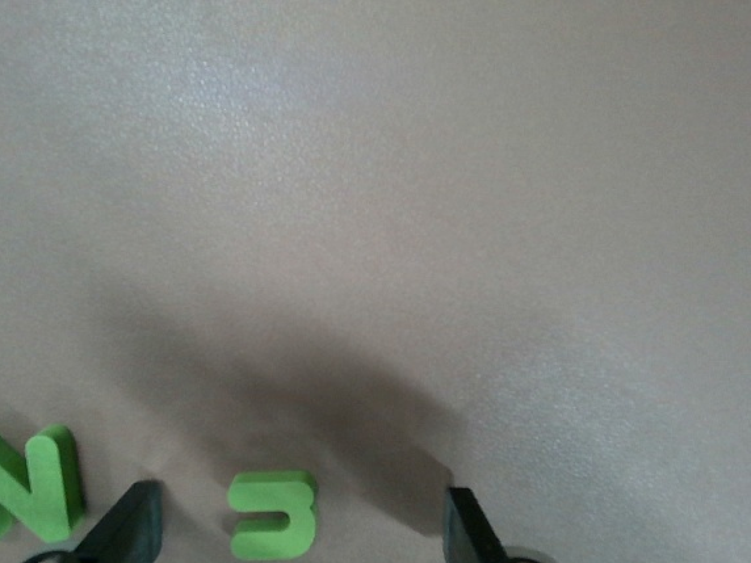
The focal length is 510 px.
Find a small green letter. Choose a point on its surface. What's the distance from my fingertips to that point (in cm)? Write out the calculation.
Where the fingertips would meet: at (303, 512), depth ~ 16.4 cm
Small green letter: at (282, 537), depth ~ 14.3 cm
Forward = object depth - fingertip depth = 14.3 - 16.4 = -2.1 cm
Right of the fingertips ~ -0.4 cm
Down from the fingertips ~ -0.1 cm
Straight-line distance = sqrt(forward**2 + right**2 + down**2) = sqrt((-2.1)**2 + (-0.4)**2 + (-0.1)**2) = 2.1 cm
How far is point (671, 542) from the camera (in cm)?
15.7
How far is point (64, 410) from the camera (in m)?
0.143
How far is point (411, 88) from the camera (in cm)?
13.3
